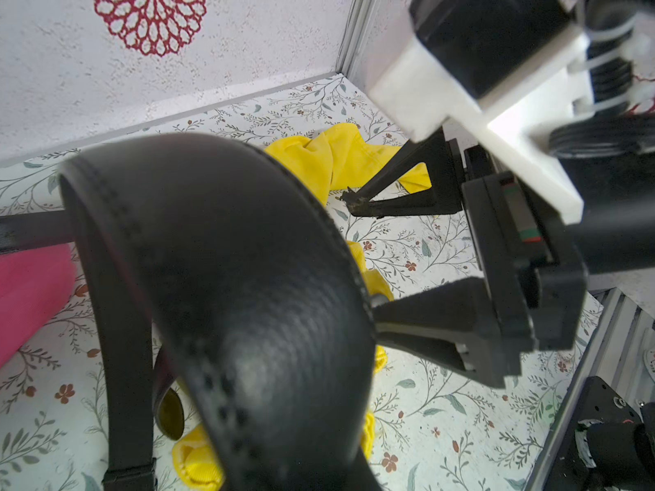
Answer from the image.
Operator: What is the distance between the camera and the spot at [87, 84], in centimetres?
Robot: 37.7
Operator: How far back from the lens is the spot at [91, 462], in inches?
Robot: 9.2
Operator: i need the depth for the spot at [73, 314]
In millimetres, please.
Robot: 283
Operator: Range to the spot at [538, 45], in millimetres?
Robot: 68
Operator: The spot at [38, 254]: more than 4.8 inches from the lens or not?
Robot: yep
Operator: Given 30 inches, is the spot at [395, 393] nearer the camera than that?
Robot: yep
